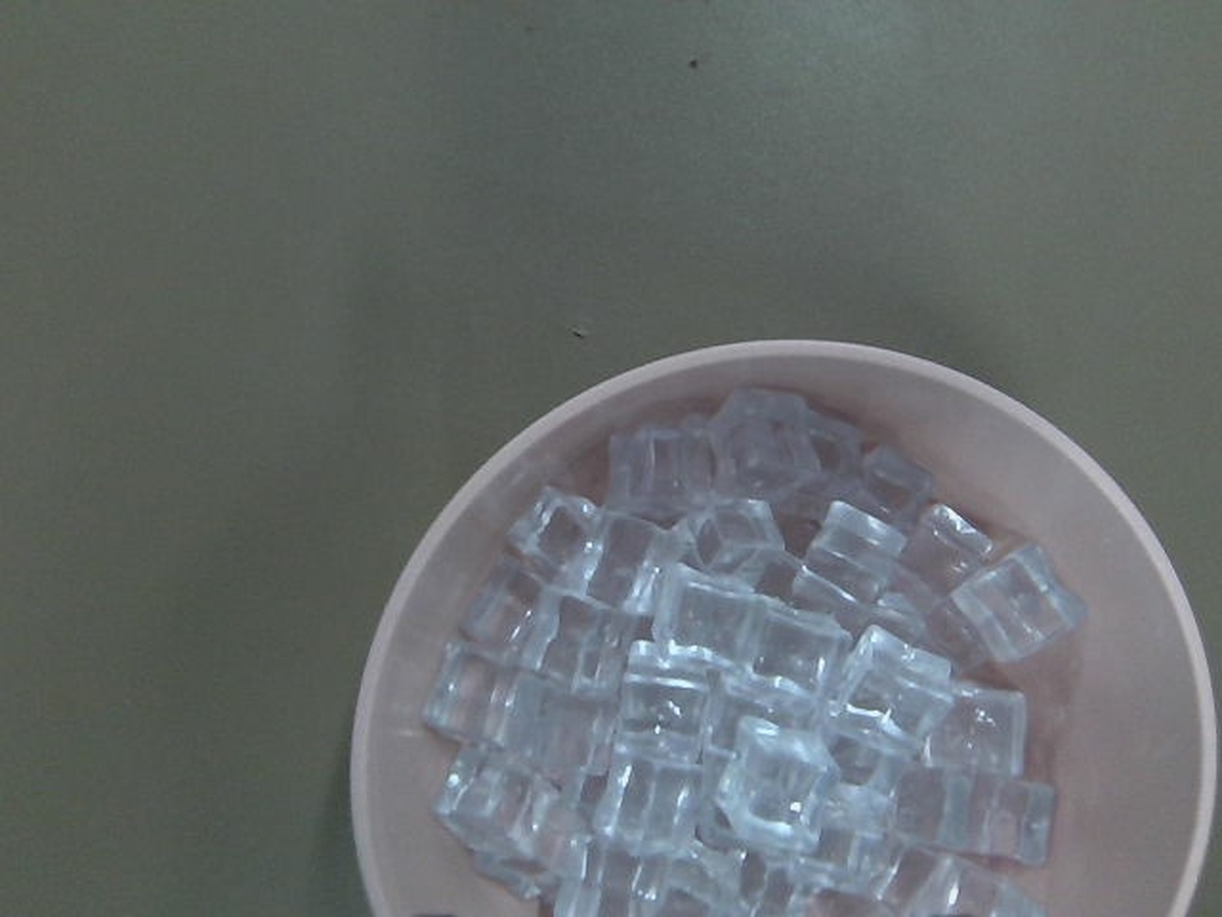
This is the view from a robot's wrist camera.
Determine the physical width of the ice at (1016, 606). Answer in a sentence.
The width across the ice at (1016, 606) works out to 26 mm.
